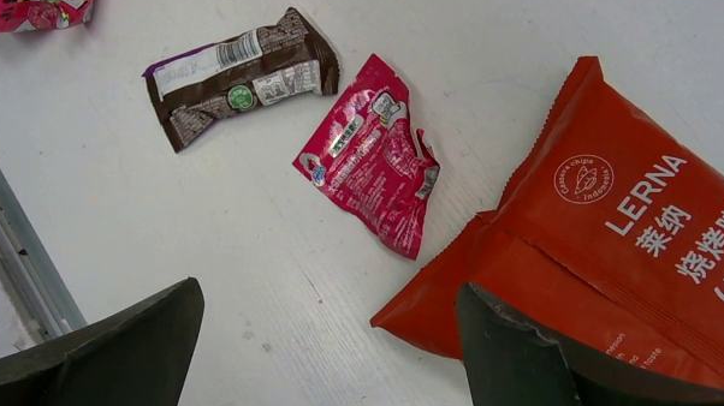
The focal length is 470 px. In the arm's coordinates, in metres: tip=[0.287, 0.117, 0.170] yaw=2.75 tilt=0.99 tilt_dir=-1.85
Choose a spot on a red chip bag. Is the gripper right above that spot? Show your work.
Red chip bag: pixel (605, 243)
Going straight down, the gripper lands at: (378, 289)
Error right in the image ≈ 0.111 m
Error up in the image ≈ 0.022 m
Image right, in the arm's axes = (cos(yaw), sin(yaw)) = (cos(2.75), sin(2.75)) = (-0.924, 0.382)
Image up, in the arm's axes = (-sin(yaw), cos(yaw)) = (-0.382, -0.924)
Move = error right * image right + error up * image up = 0.111 * (-0.924, 0.382) + 0.022 * (-0.382, -0.924) = (-0.111, 0.022) m
Target = tip + move = (0.287, 0.117) + (-0.111, 0.022) = (0.176, 0.139) m
Length of the move = sqrt((-0.111)^2 + 0.022^2) = 0.113 m
Lined up (within 0.02 m)? 0.113 >= 0.02, so no
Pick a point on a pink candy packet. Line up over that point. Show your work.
Pink candy packet: pixel (365, 159)
Going straight down, the gripper lands at: (378, 289)
Error right in the image ≈ -0.008 m
Error up in the image ≈ 0.082 m
Image right, in the arm's axes = (cos(yaw), sin(yaw)) = (cos(2.75), sin(2.75)) = (-0.924, 0.382)
Image up, in the arm's axes = (-sin(yaw), cos(yaw)) = (-0.382, -0.924)
Move = error right * image right + error up * image up = -0.008 * (-0.924, 0.382) + 0.082 * (-0.382, -0.924) = (-0.024, -0.079) m
Target = tip + move = (0.287, 0.117) + (-0.024, -0.079) = (0.263, 0.038) m
Length of the move = sqrt((-0.024)^2 + (-0.079)^2) = 0.083 m
Lined up before moving (within 0.02 m)? 0.083 >= 0.02, so no
